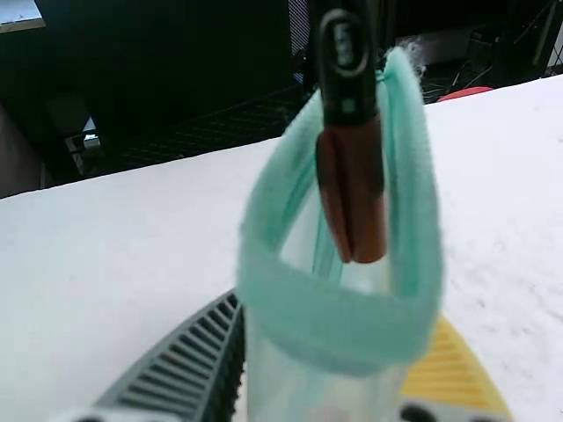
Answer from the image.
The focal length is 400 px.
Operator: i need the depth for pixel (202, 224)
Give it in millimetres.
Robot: Approx. 391 mm
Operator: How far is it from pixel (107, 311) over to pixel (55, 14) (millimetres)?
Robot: Approx. 578 mm
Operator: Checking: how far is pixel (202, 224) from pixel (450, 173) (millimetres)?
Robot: Approx. 262 mm
